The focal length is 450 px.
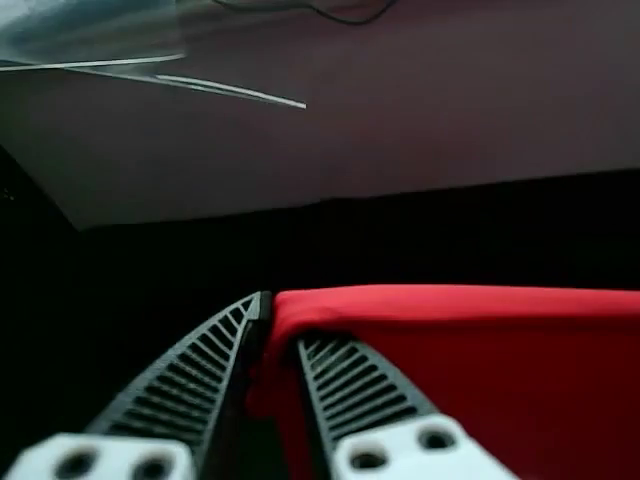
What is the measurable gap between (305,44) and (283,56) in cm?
2.7

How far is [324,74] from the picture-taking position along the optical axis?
51.9cm

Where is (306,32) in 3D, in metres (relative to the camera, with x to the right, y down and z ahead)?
(-0.002, -0.213, 0.484)

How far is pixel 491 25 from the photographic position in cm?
46.1

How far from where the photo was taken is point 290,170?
0.63m

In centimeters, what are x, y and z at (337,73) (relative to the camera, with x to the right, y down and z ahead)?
(3.3, -18.2, 51.8)

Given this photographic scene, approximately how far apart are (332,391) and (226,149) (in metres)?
0.56

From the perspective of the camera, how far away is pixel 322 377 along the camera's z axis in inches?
3.84

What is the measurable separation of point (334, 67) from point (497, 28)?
0.17m

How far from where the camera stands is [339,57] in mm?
501

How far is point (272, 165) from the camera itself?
629 millimetres

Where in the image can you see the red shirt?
(480,350)

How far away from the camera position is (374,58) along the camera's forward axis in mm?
498

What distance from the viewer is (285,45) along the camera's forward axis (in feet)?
1.62
